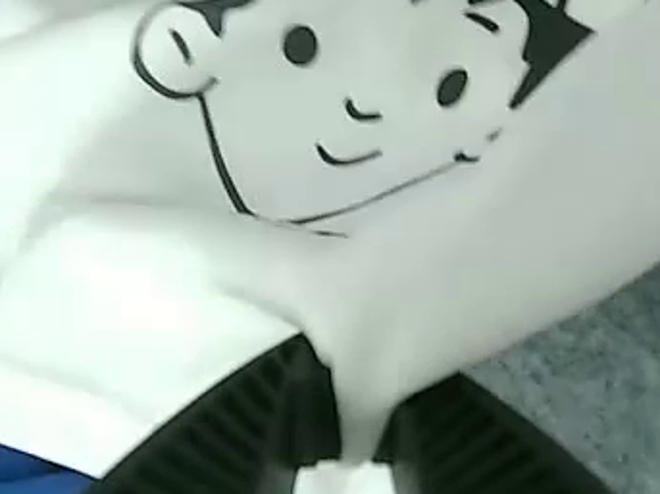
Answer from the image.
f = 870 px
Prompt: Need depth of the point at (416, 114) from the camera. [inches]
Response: 9

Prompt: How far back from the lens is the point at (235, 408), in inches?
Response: 4

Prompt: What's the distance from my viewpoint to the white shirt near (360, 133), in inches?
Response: 9

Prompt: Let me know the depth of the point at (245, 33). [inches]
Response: 10

